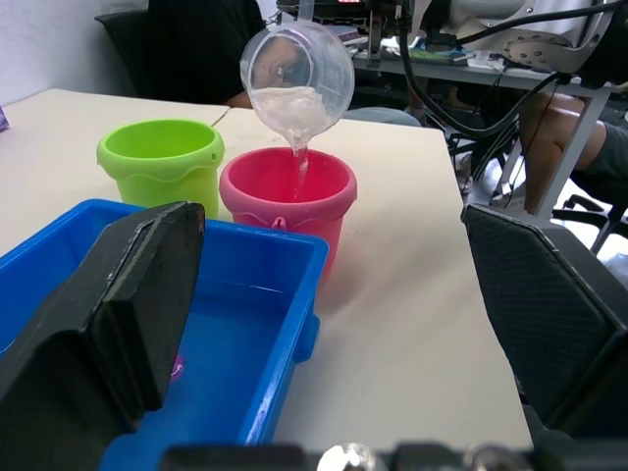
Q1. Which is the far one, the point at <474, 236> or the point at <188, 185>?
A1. the point at <188, 185>

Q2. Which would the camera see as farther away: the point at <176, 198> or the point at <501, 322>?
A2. the point at <176, 198>

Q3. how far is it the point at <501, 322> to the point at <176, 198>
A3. ~30.6 centimeters

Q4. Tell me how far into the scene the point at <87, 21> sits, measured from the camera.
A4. ~82.1 centimeters

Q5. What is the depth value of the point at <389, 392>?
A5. ~25.1 centimeters

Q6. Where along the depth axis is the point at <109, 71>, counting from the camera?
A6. ~87.2 centimeters

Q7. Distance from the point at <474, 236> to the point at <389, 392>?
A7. ~18.7 centimeters

